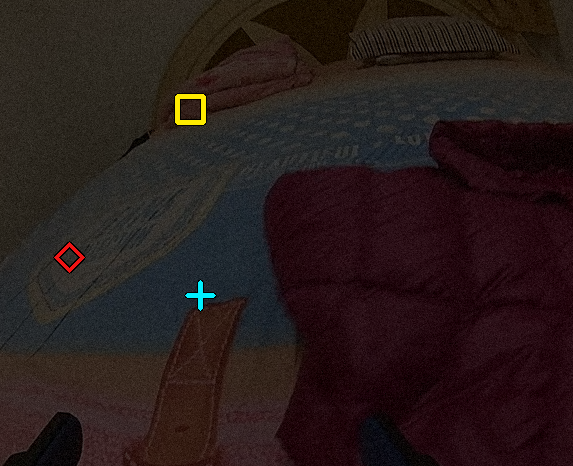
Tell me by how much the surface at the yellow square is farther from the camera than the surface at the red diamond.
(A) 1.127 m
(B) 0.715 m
B

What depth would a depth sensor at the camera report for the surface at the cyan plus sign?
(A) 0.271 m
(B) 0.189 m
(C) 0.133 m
A

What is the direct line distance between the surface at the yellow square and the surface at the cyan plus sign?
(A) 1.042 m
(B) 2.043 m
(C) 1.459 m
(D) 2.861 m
A

